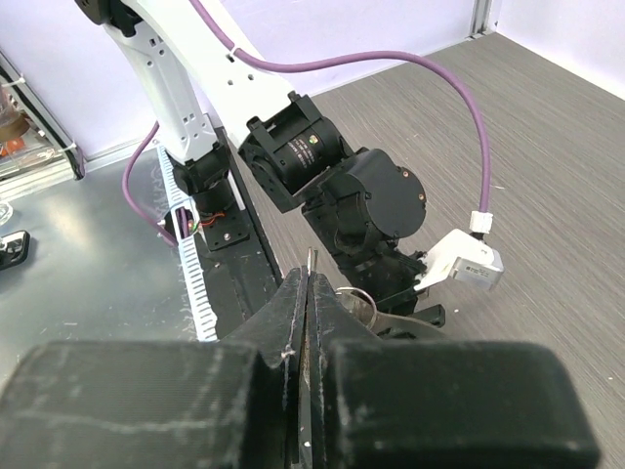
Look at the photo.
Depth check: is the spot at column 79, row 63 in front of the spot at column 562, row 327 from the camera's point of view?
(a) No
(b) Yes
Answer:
a
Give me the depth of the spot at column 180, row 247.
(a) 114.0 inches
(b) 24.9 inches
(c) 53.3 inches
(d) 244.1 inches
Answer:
b
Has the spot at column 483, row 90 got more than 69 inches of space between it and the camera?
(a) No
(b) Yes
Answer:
a
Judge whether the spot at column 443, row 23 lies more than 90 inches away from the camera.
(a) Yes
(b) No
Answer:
b
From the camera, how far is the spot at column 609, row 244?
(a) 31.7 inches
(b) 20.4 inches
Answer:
b
